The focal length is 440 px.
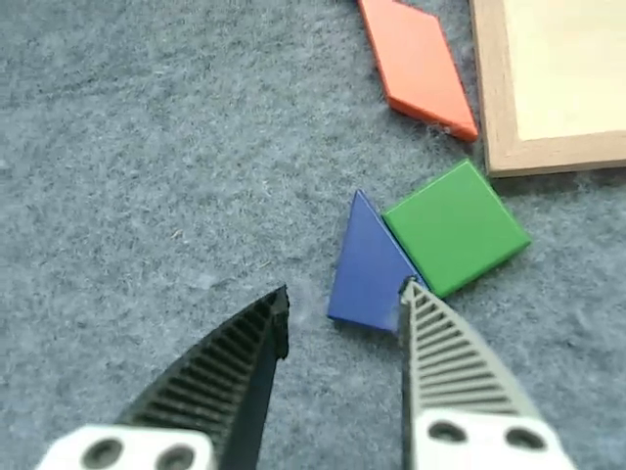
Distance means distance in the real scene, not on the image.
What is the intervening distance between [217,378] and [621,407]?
122 mm

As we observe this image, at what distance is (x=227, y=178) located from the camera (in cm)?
18.0

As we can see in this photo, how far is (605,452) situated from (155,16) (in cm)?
24.2

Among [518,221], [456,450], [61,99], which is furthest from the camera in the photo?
[61,99]

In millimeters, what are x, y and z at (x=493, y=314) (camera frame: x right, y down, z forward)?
(60, 26, 147)

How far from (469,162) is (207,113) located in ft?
0.355

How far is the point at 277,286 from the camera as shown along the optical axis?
0.546ft

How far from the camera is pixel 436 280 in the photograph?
14.3 centimetres

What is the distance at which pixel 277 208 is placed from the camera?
0.172m

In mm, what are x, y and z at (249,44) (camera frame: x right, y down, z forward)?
(-27, -81, 189)

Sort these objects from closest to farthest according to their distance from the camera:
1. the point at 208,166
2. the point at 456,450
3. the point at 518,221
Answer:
the point at 456,450 → the point at 518,221 → the point at 208,166

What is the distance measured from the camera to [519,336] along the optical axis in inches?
5.65

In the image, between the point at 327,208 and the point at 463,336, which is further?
the point at 327,208

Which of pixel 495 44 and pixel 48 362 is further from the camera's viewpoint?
pixel 48 362

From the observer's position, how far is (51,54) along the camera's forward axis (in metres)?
0.214

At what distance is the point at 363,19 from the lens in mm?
171

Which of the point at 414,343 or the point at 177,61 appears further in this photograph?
the point at 177,61

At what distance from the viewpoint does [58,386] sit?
0.595ft

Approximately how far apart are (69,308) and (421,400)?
0.528ft

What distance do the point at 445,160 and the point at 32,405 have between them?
0.192m

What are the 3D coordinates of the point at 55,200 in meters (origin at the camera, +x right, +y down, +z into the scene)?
(-0.116, -0.016, 0.200)

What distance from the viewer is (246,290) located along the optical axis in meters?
0.169

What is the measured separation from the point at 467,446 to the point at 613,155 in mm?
113
